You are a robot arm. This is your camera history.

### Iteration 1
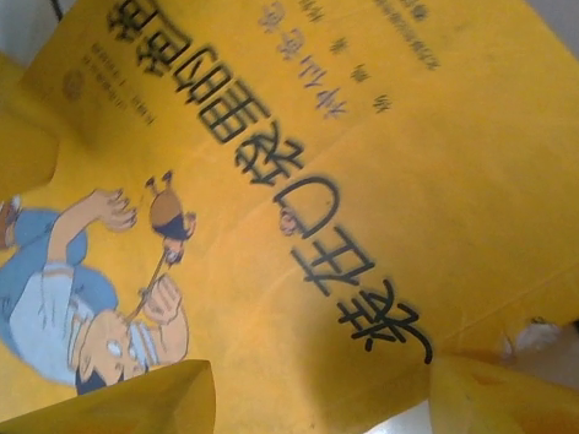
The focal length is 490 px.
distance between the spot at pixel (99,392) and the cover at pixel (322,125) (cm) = 7
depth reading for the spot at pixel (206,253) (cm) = 12

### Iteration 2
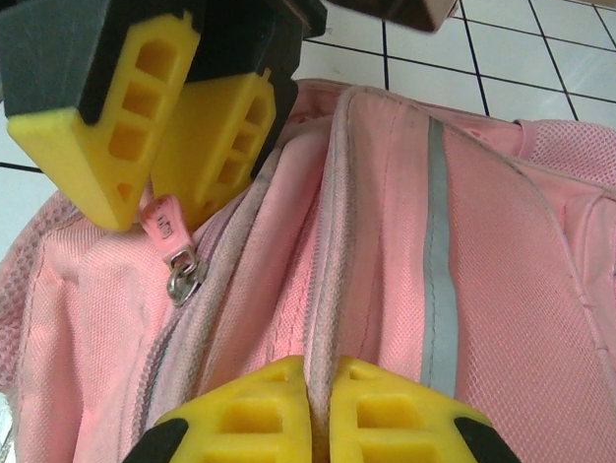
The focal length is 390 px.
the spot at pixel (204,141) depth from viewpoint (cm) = 13
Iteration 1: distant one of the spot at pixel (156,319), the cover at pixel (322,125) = spot at pixel (156,319)

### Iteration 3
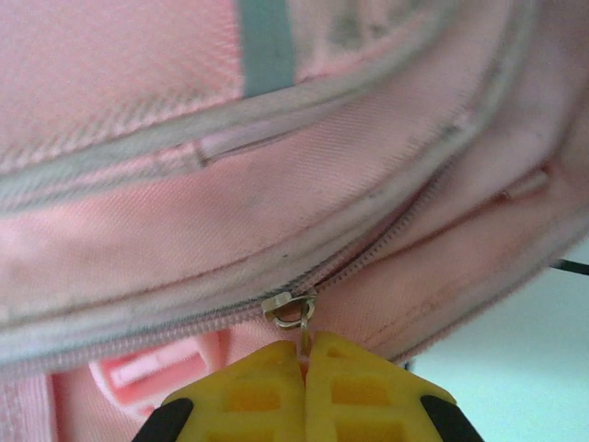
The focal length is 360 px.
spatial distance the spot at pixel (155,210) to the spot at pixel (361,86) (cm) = 6

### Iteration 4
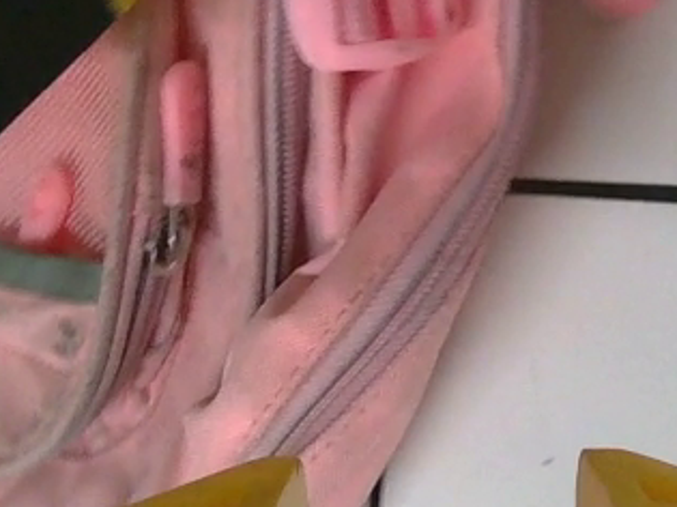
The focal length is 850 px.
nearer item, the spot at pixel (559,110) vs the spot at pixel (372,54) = spot at pixel (372,54)

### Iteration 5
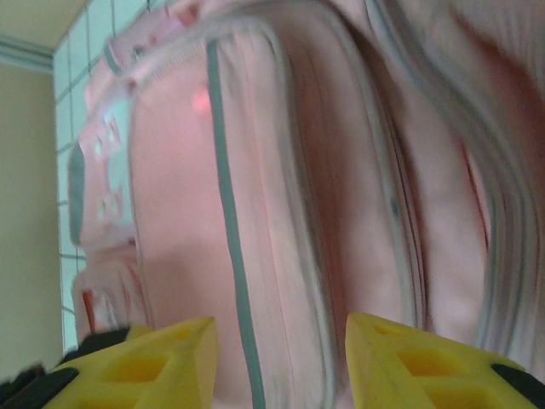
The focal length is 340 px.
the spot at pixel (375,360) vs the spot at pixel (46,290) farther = spot at pixel (46,290)
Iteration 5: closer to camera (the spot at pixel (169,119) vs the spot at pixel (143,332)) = spot at pixel (143,332)
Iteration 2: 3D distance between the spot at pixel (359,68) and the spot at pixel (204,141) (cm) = 28
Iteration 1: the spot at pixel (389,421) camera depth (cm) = 11
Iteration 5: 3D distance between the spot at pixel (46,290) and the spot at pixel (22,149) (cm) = 29
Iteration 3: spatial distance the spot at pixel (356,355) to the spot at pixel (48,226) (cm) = 8
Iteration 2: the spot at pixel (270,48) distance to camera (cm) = 12
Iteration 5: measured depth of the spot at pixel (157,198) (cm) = 23
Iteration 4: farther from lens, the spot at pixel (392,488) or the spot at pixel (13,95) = spot at pixel (392,488)
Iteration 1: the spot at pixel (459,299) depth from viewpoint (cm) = 10
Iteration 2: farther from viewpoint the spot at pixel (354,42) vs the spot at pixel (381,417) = spot at pixel (354,42)
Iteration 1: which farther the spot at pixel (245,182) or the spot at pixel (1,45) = spot at pixel (1,45)
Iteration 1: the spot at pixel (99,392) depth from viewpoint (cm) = 8
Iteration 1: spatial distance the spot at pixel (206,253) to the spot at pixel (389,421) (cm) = 6
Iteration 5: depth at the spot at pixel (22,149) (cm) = 68
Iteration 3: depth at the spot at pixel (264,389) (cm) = 7
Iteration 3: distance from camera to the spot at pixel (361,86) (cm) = 9
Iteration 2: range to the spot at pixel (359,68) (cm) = 37
